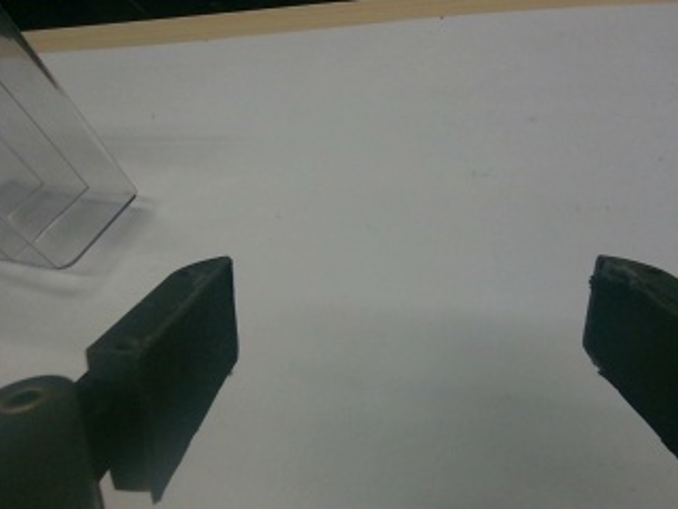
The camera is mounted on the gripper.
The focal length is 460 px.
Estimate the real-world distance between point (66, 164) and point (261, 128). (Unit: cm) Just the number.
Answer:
10.9
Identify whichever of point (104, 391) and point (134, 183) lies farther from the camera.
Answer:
point (134, 183)
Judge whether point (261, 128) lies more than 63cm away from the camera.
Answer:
No
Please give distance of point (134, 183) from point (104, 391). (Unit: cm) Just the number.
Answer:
25.0
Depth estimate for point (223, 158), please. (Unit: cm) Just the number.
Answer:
28.4
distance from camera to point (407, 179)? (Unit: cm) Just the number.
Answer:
23.4
